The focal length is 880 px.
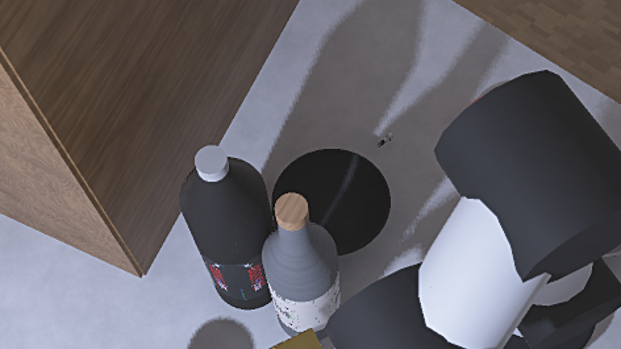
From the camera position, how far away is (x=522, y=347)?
990 mm

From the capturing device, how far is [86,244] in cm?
105.8

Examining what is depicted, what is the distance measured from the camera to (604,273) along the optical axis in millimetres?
885

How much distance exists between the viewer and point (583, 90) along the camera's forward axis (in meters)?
1.171

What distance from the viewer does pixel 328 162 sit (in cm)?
111.8

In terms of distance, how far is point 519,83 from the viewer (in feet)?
2.091
